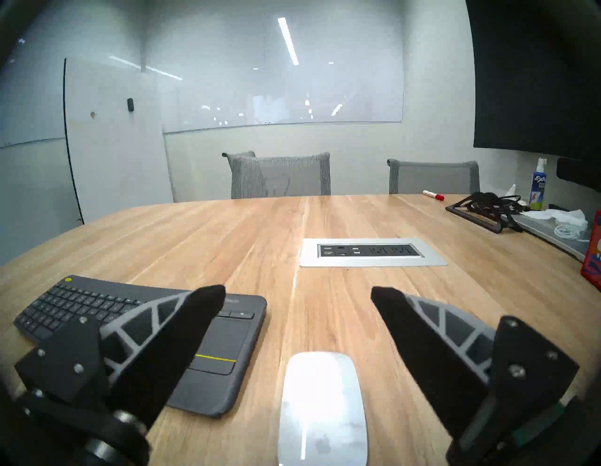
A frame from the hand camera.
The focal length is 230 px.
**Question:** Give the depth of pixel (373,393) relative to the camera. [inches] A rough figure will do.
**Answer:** 7

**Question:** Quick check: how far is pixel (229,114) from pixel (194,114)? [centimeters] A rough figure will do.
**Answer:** 43

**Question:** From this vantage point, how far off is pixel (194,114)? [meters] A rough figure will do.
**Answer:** 2.46

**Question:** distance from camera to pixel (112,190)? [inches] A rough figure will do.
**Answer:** 71

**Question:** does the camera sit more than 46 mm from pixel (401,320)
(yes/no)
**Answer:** Yes.

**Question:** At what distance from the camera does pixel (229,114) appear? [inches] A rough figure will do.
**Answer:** 96

